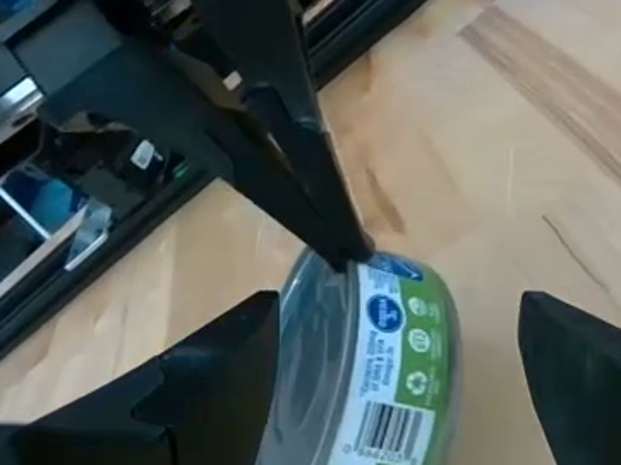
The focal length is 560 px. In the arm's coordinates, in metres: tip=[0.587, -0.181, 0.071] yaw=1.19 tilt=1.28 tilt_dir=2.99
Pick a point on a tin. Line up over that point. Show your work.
Tin: pixel (376, 376)
Spot straight below the gripper: (560, 451)
Offset right in the picture: about -0.020 m
Offset up in the picture: about 0.003 m
Picture right, in the arm's axes = (cos(yaw), sin(yaw)) = (cos(1.19), sin(1.19)) = (0.372, 0.928)
Picture up, in the arm's axes = (-sin(yaw), cos(yaw)) = (-0.928, 0.372)
Move = offset right * picture right + offset up * picture up = -0.020 * (0.372, 0.928) + 0.003 * (-0.928, 0.372) = (-0.010, -0.017) m
Goal = tip + move = (0.587, -0.181) + (-0.010, -0.017) = (0.577, -0.198) m
Length of the move = sqrt((-0.010)^2 + (-0.017)^2) = 0.01972 m
Lined up before the move (within 0.02 m)? 0.01972 < 0.02, so yes
